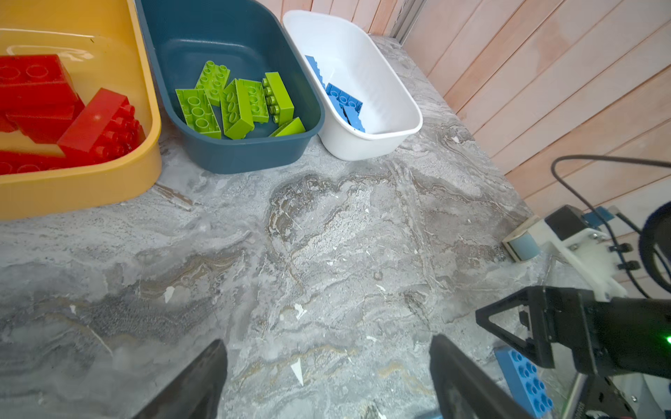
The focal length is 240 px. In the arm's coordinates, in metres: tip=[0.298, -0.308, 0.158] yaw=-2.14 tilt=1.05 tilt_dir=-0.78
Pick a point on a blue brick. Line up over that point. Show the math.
Blue brick: at (350, 112)
Spot straight below the gripper: (273, 357)
Offset right in the picture: about 0.071 m
Offset up in the picture: about 0.297 m
Picture right, in the arm's axes = (cos(yaw), sin(yaw)) = (cos(-2.14), sin(-2.14)) = (-0.539, -0.842)
Picture up, in the arm's axes = (-sin(yaw), cos(yaw)) = (0.842, -0.539)
Move = offset right * picture right + offset up * picture up = 0.071 * (-0.539, -0.842) + 0.297 * (0.842, -0.539) = (0.212, -0.220) m
New position = tip + move = (0.298, -0.308) + (0.212, -0.220) = (0.510, -0.528) m
Length of the move = sqrt(0.212^2 + (-0.220)^2) = 0.306 m
Lined up before moving (within 0.02 m)? 0.306 >= 0.02, so no
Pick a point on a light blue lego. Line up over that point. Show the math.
Light blue lego: at (520, 371)
Spot straight below the gripper: (273, 357)
Offset right in the picture: about 0.287 m
Offset up in the picture: about -0.013 m
Picture right, in the arm's axes = (cos(yaw), sin(yaw)) = (cos(-2.14), sin(-2.14)) = (-0.539, -0.842)
Picture up, in the arm's axes = (-sin(yaw), cos(yaw)) = (0.842, -0.539)
Move = offset right * picture right + offset up * picture up = 0.287 * (-0.539, -0.842) + (-0.013) * (0.842, -0.539) = (-0.166, -0.235) m
New position = tip + move = (0.298, -0.308) + (-0.166, -0.235) = (0.132, -0.543) m
Length of the move = sqrt((-0.166)^2 + (-0.235)^2) = 0.288 m
Lined up before moving (within 0.02 m)? 0.288 >= 0.02, so no
